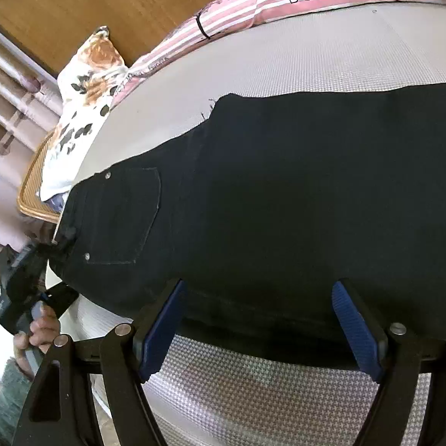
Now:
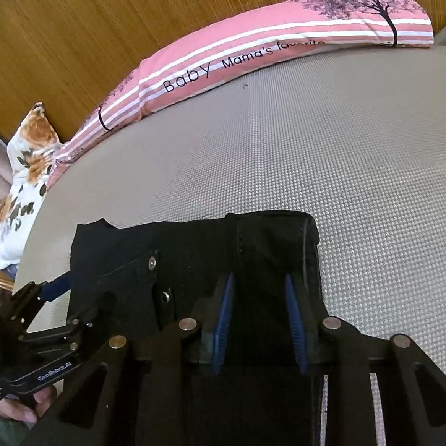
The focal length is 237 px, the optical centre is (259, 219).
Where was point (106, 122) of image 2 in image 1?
[207, 28]
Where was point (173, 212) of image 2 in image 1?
[349, 84]
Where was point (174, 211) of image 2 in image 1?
[349, 83]
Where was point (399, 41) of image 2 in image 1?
out of view
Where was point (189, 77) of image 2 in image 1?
out of view
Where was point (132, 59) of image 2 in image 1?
out of view
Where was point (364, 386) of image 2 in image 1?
on the gripper
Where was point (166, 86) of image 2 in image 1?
out of view
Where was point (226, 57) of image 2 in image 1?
out of view
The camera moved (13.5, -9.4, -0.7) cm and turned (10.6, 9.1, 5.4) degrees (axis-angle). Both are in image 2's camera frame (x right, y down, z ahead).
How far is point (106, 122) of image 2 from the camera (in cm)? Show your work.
Same point in image 1: (207, 28)
Lens distortion: too large to triangulate
Estimated depth ≈ 40.8 cm
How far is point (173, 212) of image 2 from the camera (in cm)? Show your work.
Same point in image 1: (349, 84)
Lens distortion: too large to triangulate
Estimated depth ≈ 23.7 cm
